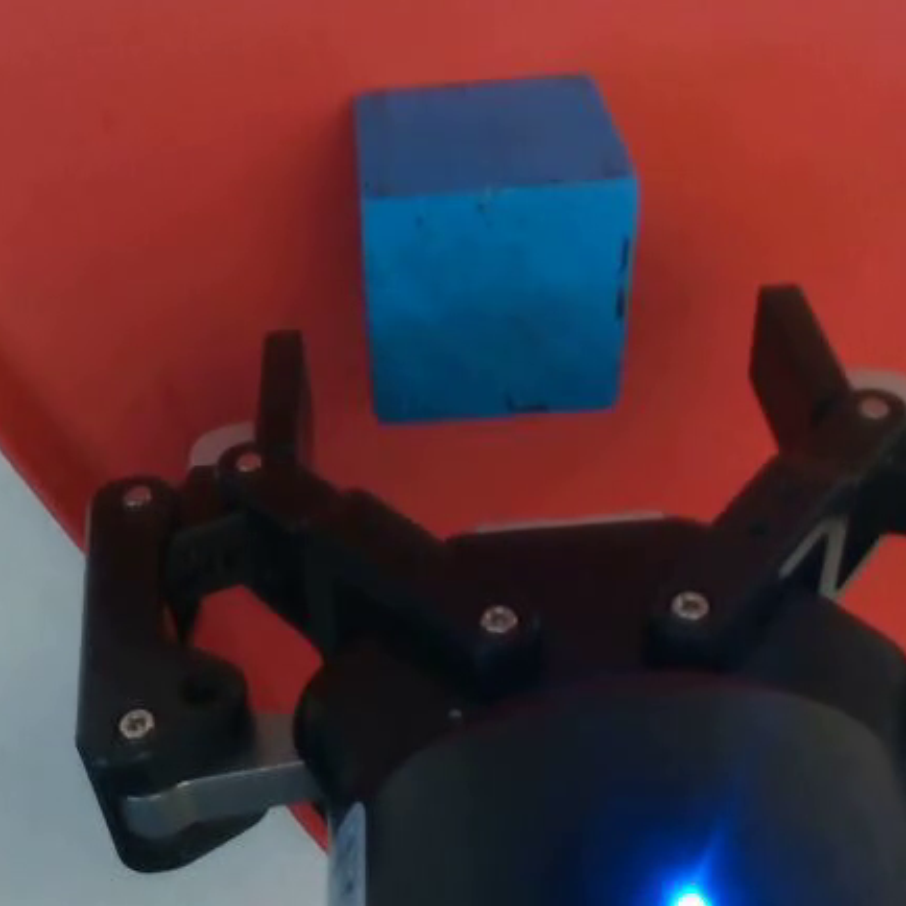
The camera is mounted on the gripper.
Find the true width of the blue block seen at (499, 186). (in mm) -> 47 millimetres
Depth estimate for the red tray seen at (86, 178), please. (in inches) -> 10.6 inches
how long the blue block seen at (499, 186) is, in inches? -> 2.6 inches
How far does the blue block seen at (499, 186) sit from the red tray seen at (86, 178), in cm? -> 9.7 centimetres
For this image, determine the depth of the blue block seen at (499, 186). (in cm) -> 21.7 centimetres
